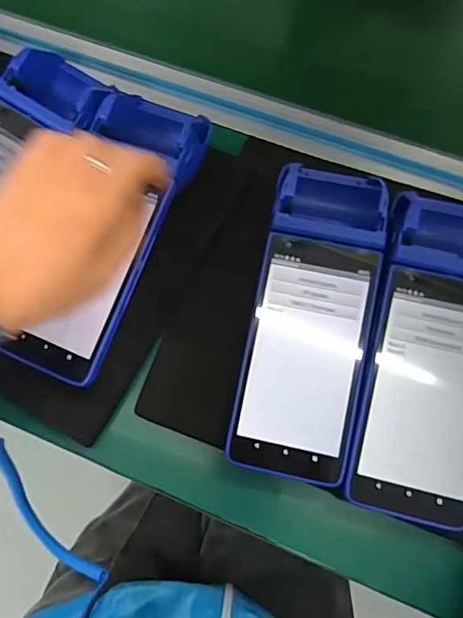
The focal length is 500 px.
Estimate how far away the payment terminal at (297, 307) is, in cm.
34.4
